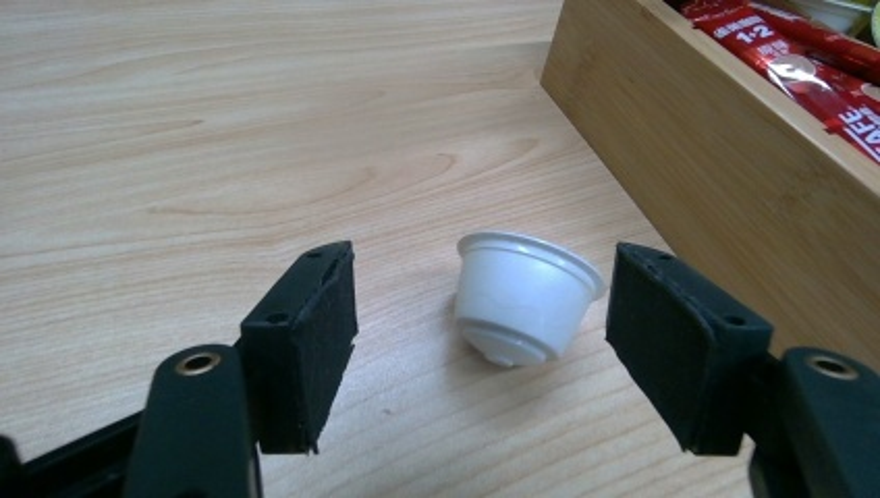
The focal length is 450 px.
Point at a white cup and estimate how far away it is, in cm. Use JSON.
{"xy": [530, 285], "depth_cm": 14.3}
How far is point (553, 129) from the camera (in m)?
0.26
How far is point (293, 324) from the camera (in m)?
0.07
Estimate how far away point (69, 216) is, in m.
0.19
